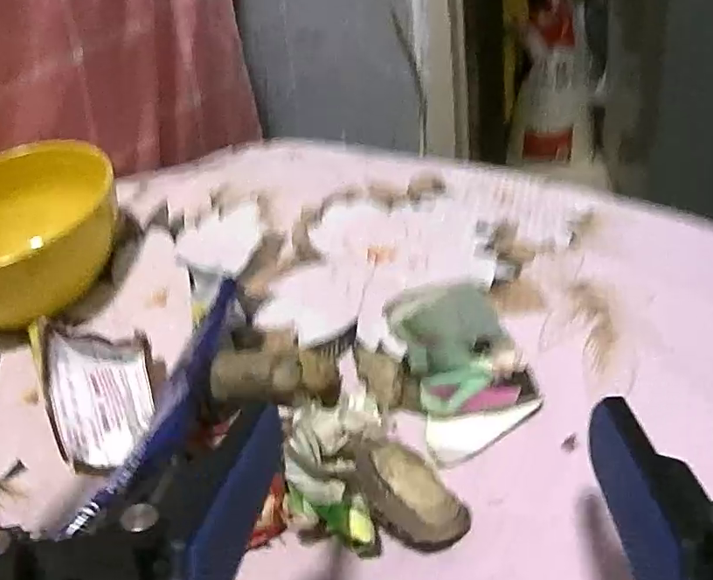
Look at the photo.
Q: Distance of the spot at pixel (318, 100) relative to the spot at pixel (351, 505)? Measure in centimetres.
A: That's roughly 59.7 centimetres.
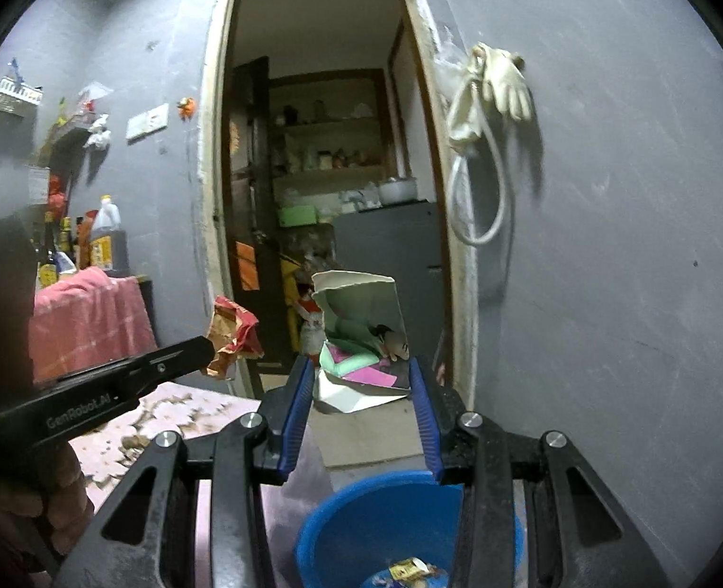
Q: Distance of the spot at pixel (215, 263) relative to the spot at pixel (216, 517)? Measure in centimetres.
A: That's roughly 81.7 centimetres.
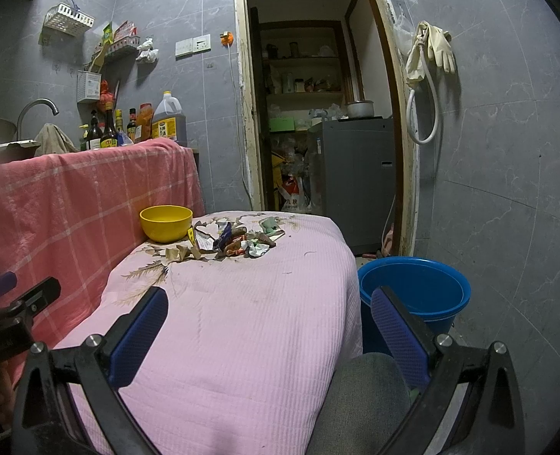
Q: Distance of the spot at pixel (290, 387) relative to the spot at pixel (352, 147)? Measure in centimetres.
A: That's roughly 130.3 centimetres.
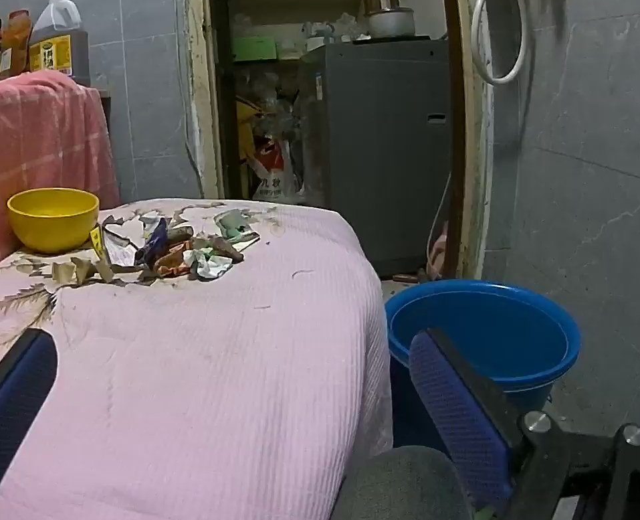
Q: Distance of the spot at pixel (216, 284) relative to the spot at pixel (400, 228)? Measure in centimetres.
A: That's roughly 114.9 centimetres.
